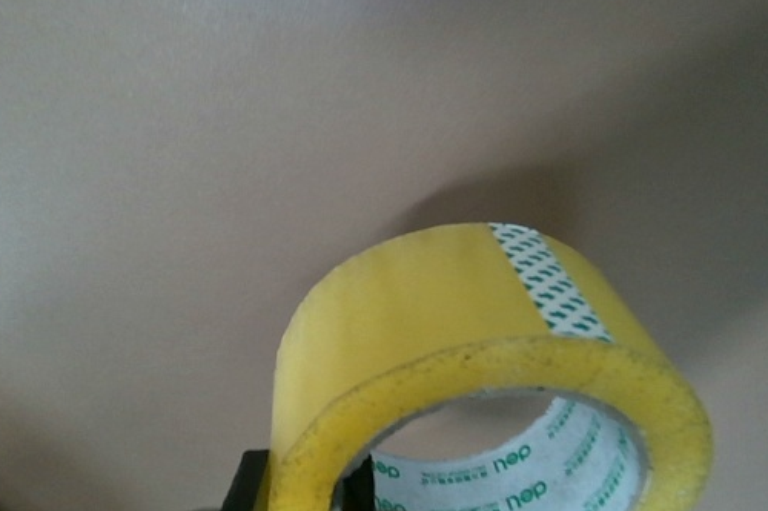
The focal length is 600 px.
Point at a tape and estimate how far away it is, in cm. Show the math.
Pixel: (446, 315)
Edges: (274, 417), (696, 399)
Apparent size = √((696 - 274)² + (417 - 399)²) = 422 px
Physical size ≈ 9.7 cm
Depth = focal length · physical size / apparent size = 600 · 9.7 / 422 = 13.8 cm
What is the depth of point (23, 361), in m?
0.290
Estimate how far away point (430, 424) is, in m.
0.250
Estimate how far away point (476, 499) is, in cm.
19.1
